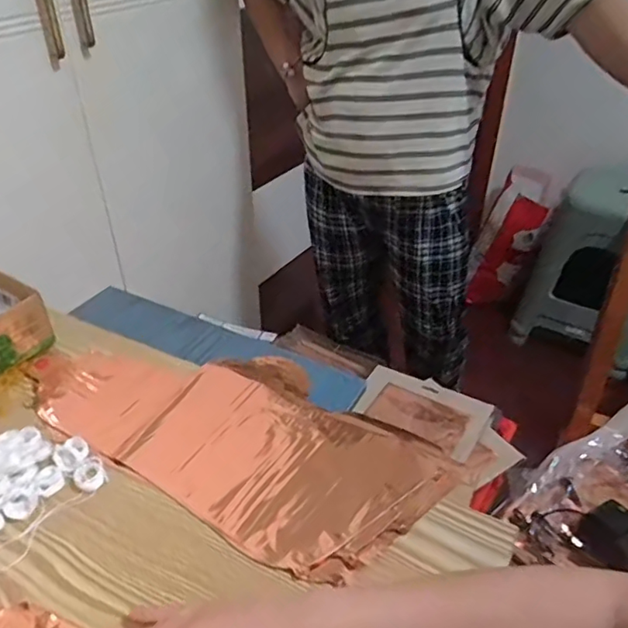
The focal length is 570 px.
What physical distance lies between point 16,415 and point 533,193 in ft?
6.601

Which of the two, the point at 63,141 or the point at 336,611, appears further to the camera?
the point at 63,141

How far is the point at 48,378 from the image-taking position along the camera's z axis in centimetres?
62.1

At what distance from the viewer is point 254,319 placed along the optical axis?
173.1 cm

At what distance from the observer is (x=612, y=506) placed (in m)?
0.800

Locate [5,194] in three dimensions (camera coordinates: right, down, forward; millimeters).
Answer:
(-515, -199, 944)

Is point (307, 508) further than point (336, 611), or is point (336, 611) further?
point (307, 508)

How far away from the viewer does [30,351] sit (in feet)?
2.102

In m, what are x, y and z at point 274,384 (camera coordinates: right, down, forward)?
(-0.044, 0.078, 0.624)

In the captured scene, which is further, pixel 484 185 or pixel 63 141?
pixel 484 185

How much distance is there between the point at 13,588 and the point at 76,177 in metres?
0.730

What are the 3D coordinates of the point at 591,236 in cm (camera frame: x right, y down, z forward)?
(81.9, -22.8, 167.0)

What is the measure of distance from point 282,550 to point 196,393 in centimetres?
19.7

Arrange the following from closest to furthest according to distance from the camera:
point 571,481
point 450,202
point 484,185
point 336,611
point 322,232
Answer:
point 336,611, point 571,481, point 450,202, point 322,232, point 484,185

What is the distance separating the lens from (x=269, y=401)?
602mm

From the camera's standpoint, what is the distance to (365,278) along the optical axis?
126.4 cm

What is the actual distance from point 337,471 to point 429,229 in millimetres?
706

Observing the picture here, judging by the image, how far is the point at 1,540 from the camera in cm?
46.5

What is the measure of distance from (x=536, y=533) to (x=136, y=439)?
58.9cm

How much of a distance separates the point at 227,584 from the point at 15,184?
794 mm

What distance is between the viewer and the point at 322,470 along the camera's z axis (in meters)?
0.518

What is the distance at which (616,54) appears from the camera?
2.695 feet

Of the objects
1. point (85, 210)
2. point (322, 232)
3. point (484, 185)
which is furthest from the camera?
point (484, 185)
